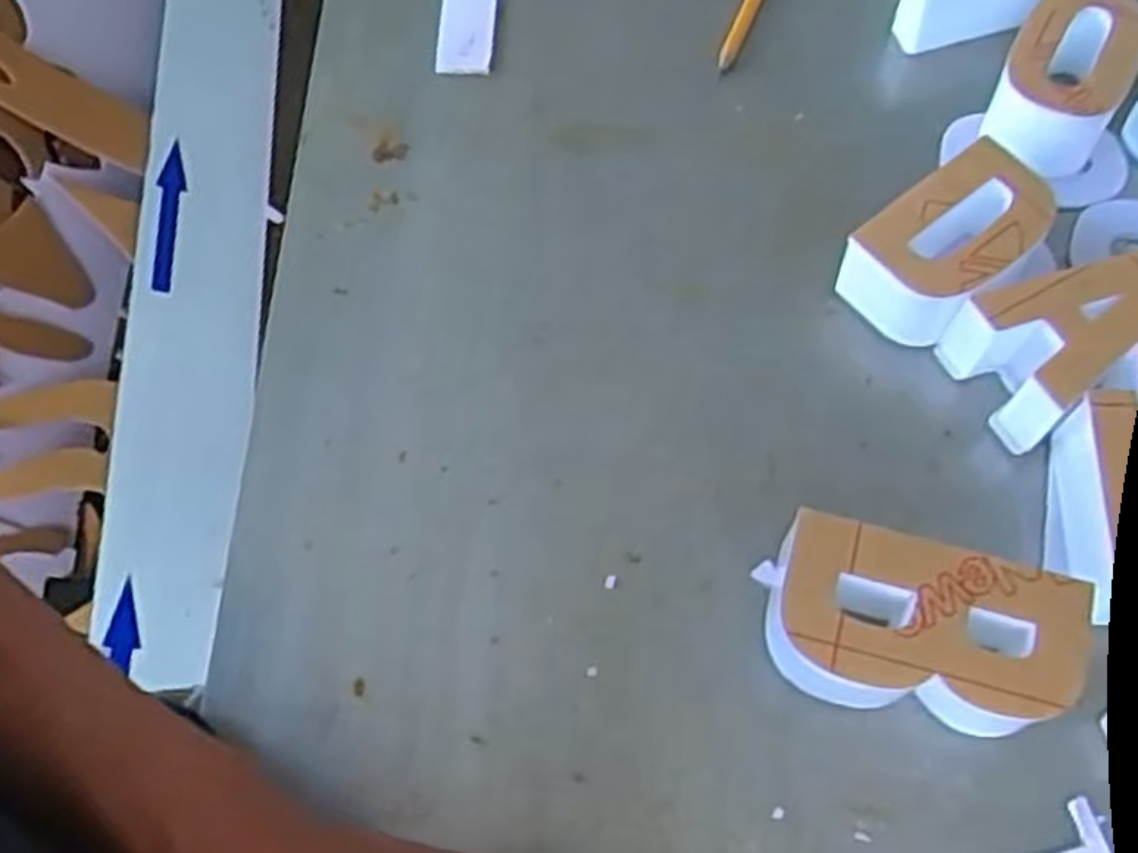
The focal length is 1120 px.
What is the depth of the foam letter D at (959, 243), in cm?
49.5
